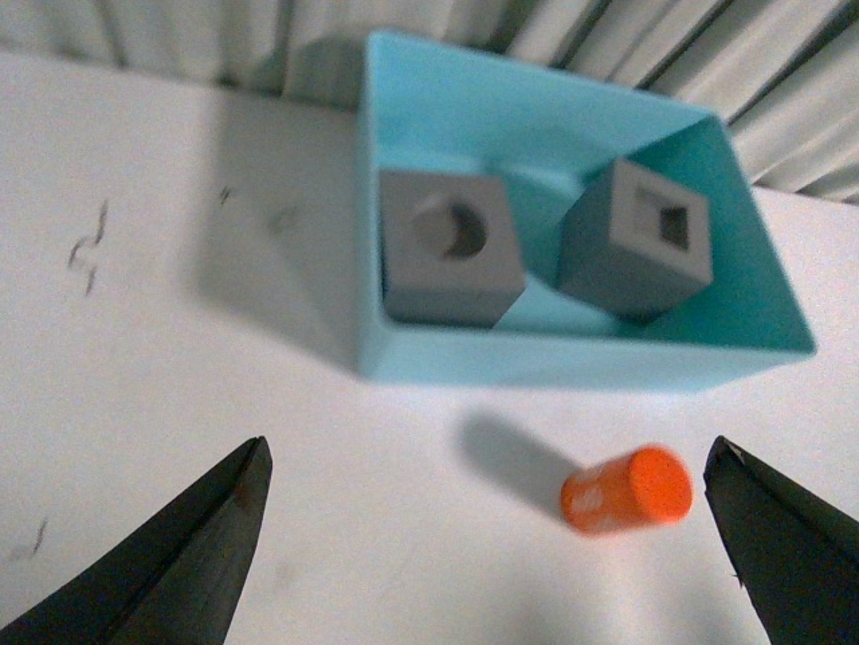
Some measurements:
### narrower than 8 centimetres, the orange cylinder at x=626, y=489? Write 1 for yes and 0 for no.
1

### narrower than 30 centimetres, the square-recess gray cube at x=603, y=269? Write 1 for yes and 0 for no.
1

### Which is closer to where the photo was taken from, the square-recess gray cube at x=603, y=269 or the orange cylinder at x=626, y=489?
The orange cylinder

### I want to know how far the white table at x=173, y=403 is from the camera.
Roughly 33.0 centimetres

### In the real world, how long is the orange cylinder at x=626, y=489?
Roughly 8.9 centimetres

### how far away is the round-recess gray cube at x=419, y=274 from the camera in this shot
Roughly 32.3 centimetres

